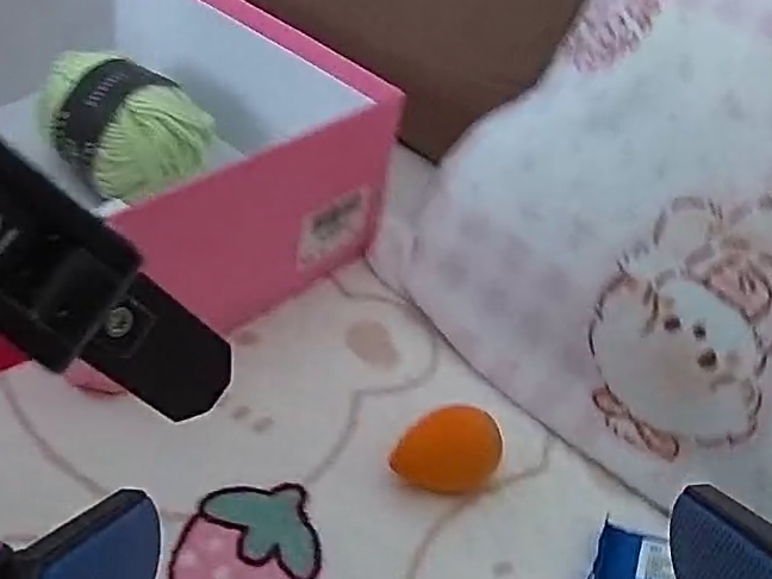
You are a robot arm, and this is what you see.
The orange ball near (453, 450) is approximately 4.7 centimeters in width.
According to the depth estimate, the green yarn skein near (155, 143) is 48.9 centimeters from the camera.
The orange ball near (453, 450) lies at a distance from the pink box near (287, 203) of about 14.7 centimeters.
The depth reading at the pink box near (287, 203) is 43.8 centimeters.
